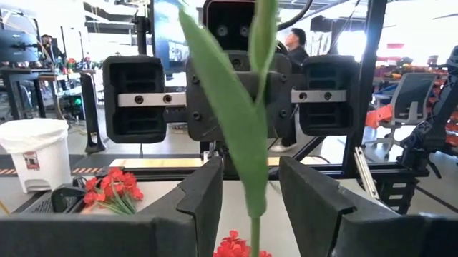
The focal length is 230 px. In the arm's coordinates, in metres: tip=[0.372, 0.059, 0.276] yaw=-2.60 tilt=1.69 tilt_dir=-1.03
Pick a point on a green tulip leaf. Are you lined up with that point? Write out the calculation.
Green tulip leaf: pixel (240, 135)
Spot straight below the gripper: (252, 171)
Error right in the picture ≈ -0.006 m
Error up in the picture ≈ -0.007 m (measured parallel to the ground, though from here the point appears above the landing spot)
Picture right, in the arm's axes = (cos(yaw), sin(yaw)) = (cos(-2.60), sin(-2.60)) = (-0.857, -0.516)
Picture up, in the arm's axes = (-sin(yaw), cos(yaw)) = (0.516, -0.857)
Move = error right × picture right + error up × picture up = -0.006 × (-0.857, -0.516) + (-0.007) × (0.516, -0.857) = (0.002, 0.009) m
Target = tip + move = (0.372, 0.059) + (0.002, 0.009) = (0.374, 0.068) m
Length of the move = √(0.002² + 0.009²) = 0.009 m
Lined up (within 0.02 m)? 0.009 < 0.02, so yes
